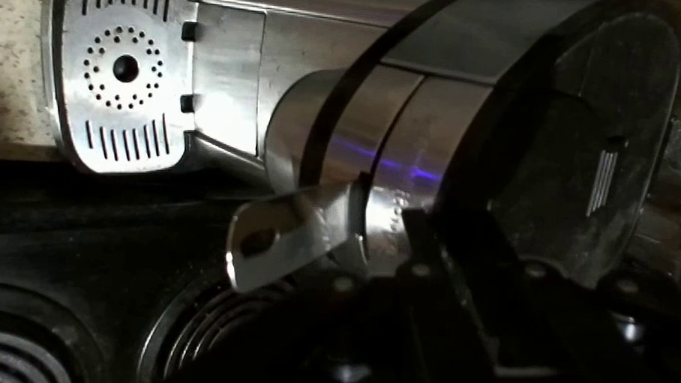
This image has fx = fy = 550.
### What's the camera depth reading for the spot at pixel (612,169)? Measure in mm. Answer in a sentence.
Its depth is about 238 millimeters.

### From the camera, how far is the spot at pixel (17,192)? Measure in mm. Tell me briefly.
349 millimeters.

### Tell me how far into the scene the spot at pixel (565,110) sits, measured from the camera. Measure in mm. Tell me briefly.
Approximately 197 millimeters.

